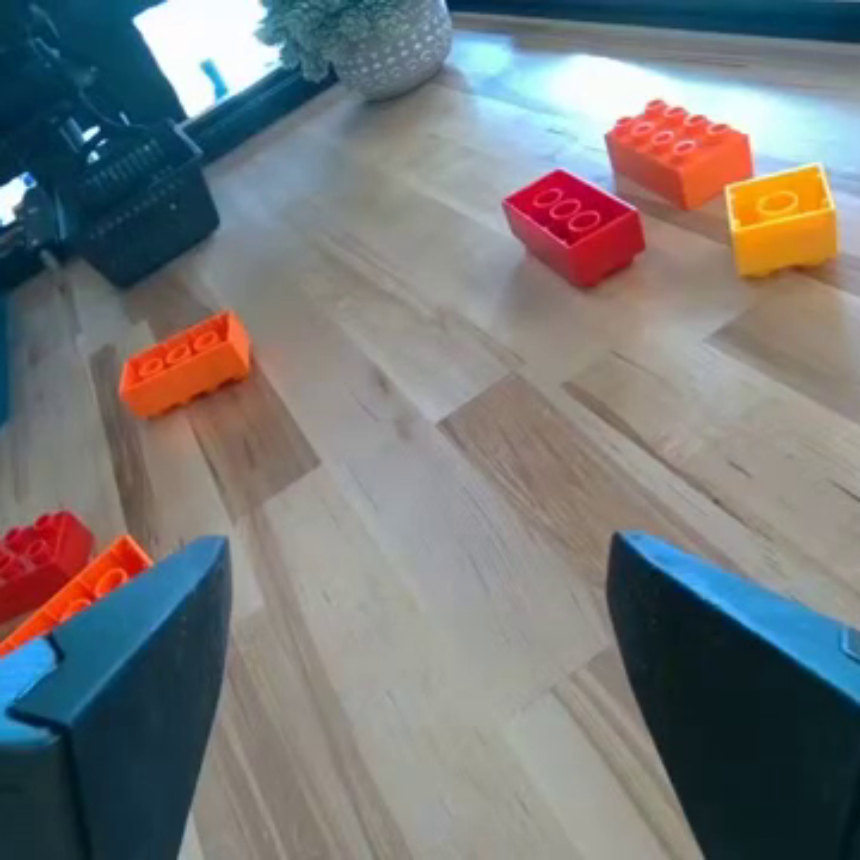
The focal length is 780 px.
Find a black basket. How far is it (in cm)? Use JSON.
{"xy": [139, 230], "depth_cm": 51.9}
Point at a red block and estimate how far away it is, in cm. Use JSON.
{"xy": [1, 581], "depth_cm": 31.3}
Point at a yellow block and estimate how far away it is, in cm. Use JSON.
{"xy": [782, 213], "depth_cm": 27.0}
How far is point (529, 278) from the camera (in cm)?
34.5
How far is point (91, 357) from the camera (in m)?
0.48
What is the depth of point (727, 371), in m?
0.26
